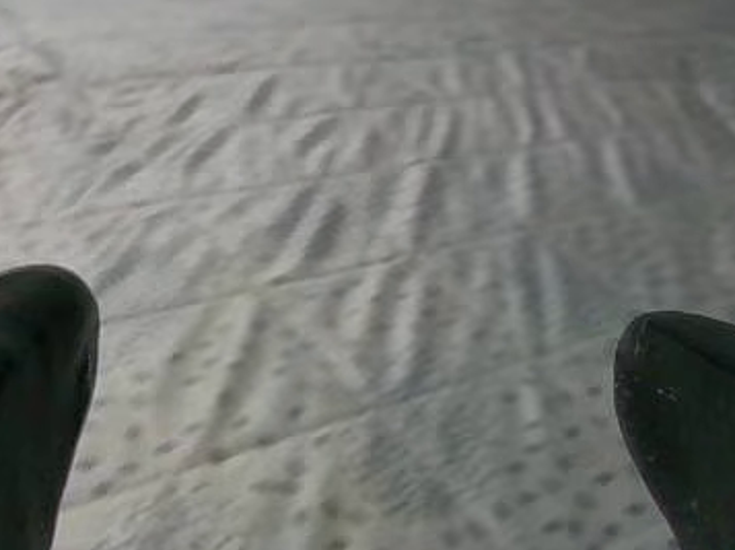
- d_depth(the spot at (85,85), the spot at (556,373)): 20.3 centimetres
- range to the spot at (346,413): 36.6 centimetres
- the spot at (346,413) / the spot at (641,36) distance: 73.4 centimetres
